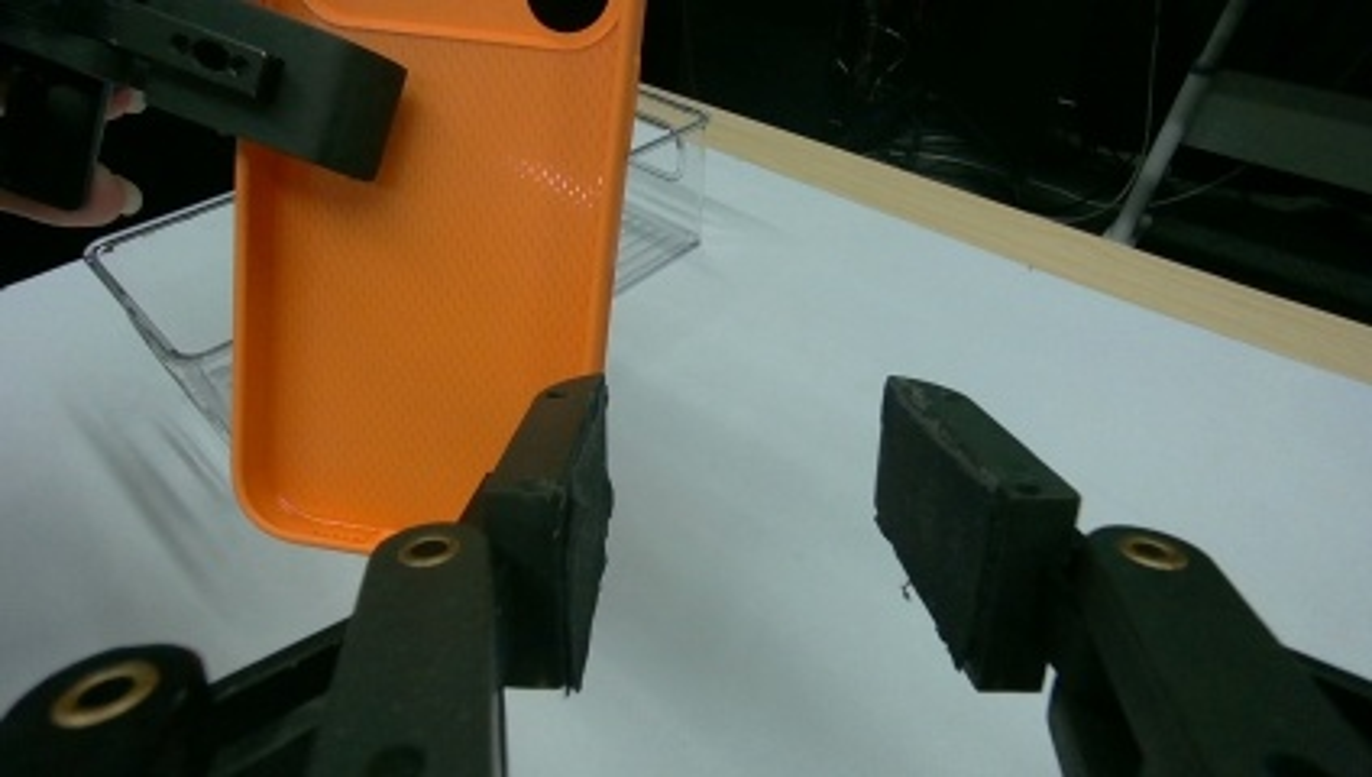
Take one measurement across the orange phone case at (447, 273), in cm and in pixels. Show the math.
Physical span ≈ 7.4 cm
Endpoints: (239, 270), (614, 277)
Span in pixels = √((614 − 239)² + (277 − 270)²) = 375 px
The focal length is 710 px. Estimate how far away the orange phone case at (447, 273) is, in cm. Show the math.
Distance = focal length × physical span ÷ span in pixels = 710 × 7.4 ÷ 375 = 14.0 cm
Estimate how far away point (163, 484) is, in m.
0.274
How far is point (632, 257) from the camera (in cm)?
38.6
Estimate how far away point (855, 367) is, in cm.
32.5
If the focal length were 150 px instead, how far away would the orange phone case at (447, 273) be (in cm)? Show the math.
Distance = focal length × physical span ÷ span in pixels = 150 × 7.4 ÷ 375 = 3.0 cm
